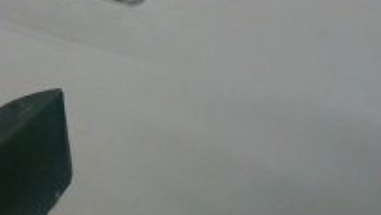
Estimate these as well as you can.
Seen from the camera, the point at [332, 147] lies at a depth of seventeen centimetres.
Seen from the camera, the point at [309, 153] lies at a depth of seventeen centimetres.
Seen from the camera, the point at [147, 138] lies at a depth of twenty centimetres.
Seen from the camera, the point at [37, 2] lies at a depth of twenty-seven centimetres.
